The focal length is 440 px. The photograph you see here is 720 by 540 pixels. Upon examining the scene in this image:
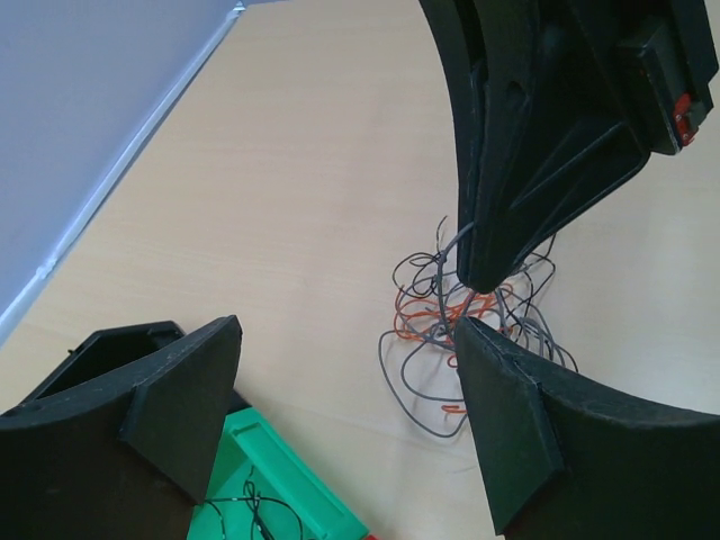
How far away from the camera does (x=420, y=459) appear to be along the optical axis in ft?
0.99

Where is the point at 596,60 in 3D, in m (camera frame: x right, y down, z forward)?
(0.070, -0.065, 0.131)

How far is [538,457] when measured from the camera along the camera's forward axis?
8.0 cm

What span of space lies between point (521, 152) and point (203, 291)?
35.9cm

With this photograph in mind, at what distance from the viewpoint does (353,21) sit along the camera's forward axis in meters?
0.62

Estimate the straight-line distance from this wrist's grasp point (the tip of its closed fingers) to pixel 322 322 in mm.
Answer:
234

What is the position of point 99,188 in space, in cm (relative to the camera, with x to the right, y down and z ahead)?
(-34.6, -11.5, 57.3)

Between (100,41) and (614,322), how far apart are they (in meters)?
0.66

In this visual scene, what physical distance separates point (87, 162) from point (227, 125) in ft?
0.62

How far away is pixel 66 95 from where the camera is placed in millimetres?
527

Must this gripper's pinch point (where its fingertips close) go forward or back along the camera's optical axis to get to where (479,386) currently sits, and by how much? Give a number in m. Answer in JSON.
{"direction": "back", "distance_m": 0.031}

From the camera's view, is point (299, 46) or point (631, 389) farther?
point (299, 46)

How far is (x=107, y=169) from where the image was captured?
1.917 feet

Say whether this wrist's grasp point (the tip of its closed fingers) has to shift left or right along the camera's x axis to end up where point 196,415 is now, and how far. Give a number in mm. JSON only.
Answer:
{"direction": "left", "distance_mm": 36}

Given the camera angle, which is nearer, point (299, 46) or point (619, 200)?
point (619, 200)

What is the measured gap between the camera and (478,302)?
34.9 cm

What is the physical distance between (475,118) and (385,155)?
31.8cm

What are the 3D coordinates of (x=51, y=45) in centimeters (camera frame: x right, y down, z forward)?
(-36.0, -26.6, 50.2)

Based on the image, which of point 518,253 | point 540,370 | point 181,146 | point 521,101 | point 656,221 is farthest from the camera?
point 181,146

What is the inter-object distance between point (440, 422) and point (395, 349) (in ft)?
0.22

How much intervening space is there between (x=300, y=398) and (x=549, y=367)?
0.28 meters

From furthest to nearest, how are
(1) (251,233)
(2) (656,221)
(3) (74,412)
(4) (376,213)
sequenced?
(1) (251,233)
(4) (376,213)
(2) (656,221)
(3) (74,412)

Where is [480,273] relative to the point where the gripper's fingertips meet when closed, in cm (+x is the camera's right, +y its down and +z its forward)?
(5.3, -1.7, 2.6)

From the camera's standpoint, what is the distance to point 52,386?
322 mm

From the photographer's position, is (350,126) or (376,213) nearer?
(376,213)

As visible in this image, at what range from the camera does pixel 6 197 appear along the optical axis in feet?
1.60

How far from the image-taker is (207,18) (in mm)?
701
